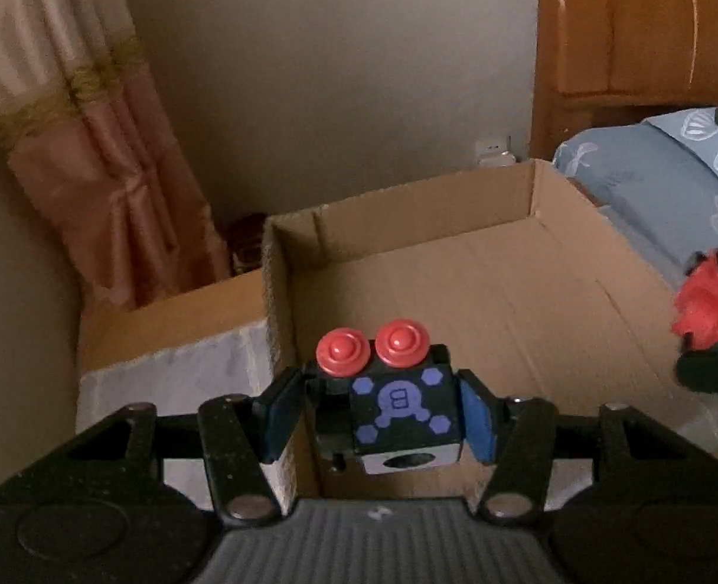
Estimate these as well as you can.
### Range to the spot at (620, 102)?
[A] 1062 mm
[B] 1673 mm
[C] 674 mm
[C] 674 mm

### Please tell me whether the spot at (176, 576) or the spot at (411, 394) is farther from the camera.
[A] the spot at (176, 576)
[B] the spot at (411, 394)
[B] the spot at (411, 394)

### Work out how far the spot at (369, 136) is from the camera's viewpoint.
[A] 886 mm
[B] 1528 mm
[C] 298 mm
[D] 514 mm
[A] 886 mm

